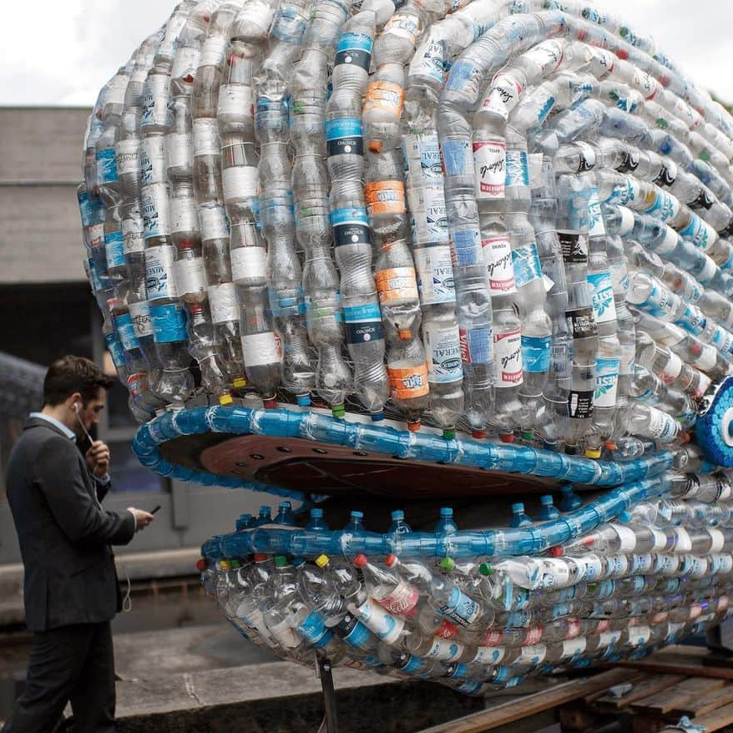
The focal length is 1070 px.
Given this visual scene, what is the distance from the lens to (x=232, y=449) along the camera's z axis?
3172 millimetres

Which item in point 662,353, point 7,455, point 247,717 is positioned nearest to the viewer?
point 662,353

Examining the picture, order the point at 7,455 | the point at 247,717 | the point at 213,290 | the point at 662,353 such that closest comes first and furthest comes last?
the point at 213,290 < the point at 662,353 < the point at 247,717 < the point at 7,455

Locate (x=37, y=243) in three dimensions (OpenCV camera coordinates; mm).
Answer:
(-3528, -1318, 11546)

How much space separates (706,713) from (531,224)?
2208 millimetres

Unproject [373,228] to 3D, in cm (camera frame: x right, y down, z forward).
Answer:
(2, -35, 274)

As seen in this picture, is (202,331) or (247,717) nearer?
(202,331)

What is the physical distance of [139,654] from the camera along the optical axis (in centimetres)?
655

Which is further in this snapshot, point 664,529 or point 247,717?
point 247,717

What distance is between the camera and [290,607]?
9.53ft

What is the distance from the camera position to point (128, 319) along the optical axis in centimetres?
310

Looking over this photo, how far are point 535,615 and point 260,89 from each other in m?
1.67

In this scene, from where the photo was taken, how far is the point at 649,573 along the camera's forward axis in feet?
10.9

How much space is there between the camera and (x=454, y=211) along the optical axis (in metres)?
2.79

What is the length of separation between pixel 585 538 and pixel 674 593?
665 mm

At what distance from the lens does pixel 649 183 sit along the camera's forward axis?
342 cm

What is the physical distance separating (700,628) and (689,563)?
29.3 inches

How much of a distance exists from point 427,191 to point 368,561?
988 mm

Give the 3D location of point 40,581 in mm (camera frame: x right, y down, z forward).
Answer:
(-1202, 793, 3937)

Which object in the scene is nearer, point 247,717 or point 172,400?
point 172,400

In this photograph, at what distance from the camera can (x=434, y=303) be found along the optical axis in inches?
107

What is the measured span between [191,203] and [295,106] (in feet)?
1.25

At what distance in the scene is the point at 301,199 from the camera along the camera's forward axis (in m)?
2.76
